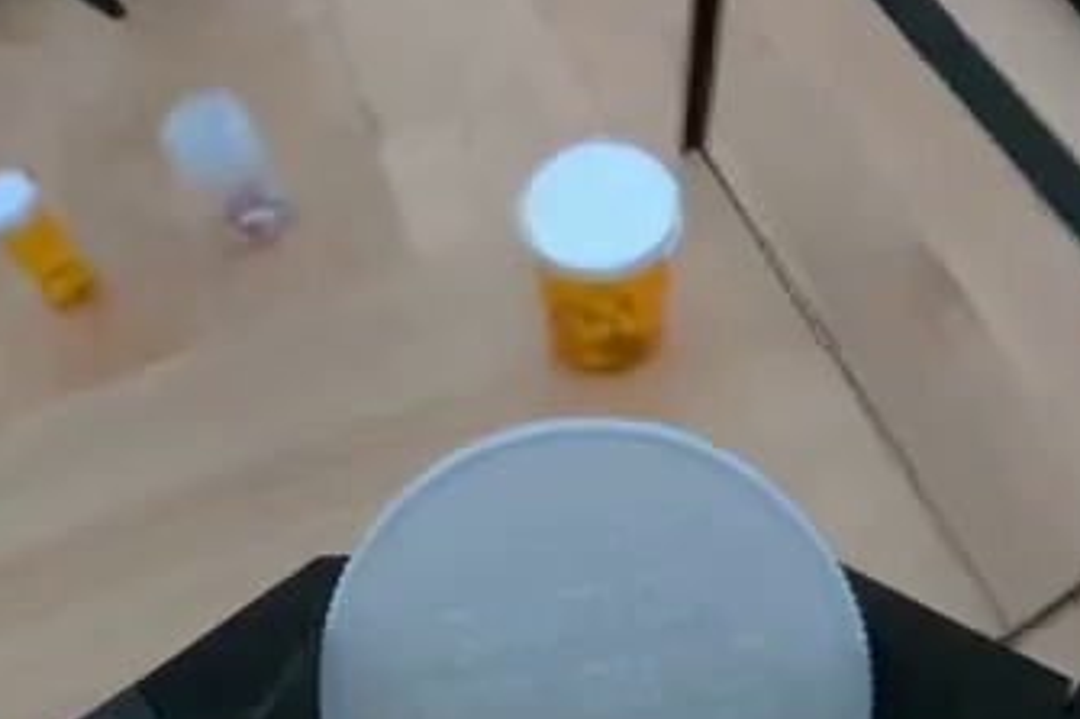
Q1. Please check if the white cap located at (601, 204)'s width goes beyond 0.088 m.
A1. No.

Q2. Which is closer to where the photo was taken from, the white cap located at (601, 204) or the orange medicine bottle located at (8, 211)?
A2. The white cap.

